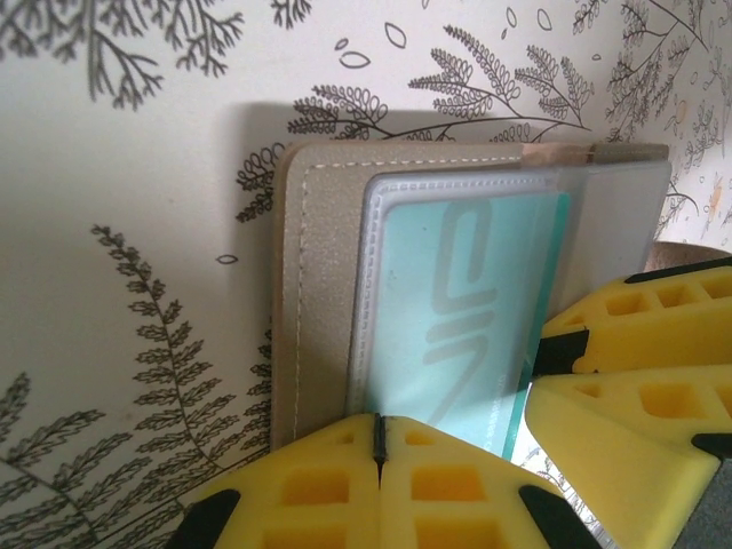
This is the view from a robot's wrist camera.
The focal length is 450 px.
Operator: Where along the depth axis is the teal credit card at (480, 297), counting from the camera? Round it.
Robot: ~10 cm.
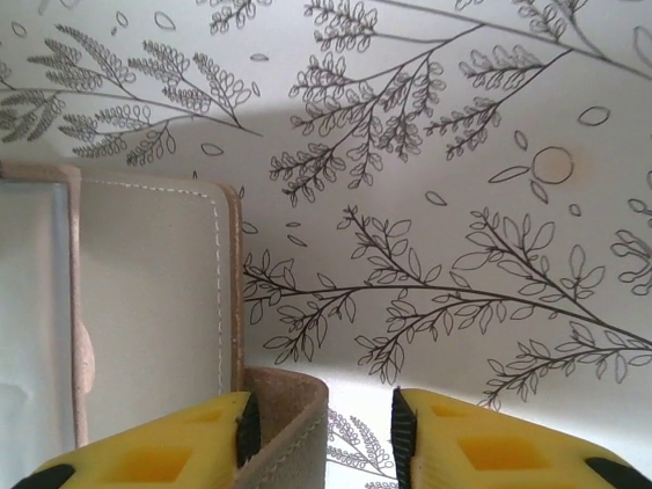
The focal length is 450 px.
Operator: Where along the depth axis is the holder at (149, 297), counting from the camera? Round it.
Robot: ~12 cm.
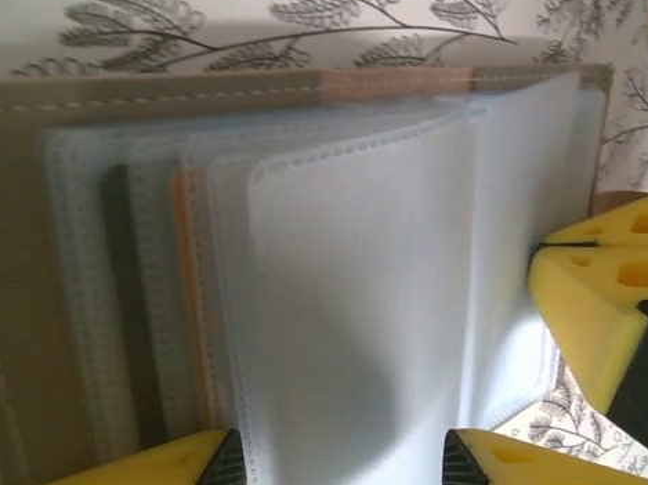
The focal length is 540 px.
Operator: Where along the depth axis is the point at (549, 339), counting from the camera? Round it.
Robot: ~17 cm.
